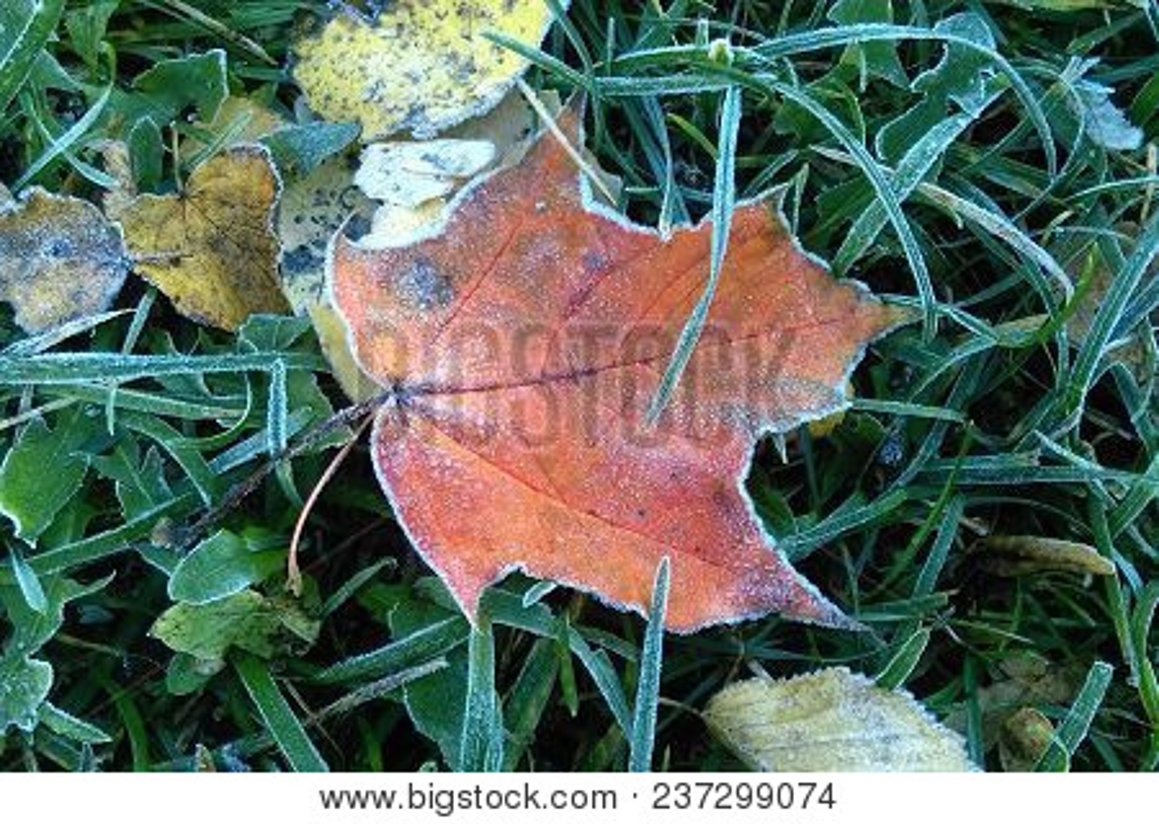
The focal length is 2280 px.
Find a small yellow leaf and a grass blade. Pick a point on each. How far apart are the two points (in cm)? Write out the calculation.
Small yellow leaf: pixel (830, 727), depth ≈ 41.2 cm
Grass blade: pixel (650, 678), depth ≈ 39.4 cm
Difference across the image ≈ 3.5 cm
Depth difference = 41.2 - 39.4 = 1.8 cm
Straight-line distance = √(difference across the image² + depth difference²) = √(3.5² + 1.8²) = 3.9 cm
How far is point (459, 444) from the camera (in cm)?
39.5
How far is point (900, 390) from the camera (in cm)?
43.3
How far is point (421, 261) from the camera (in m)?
0.398
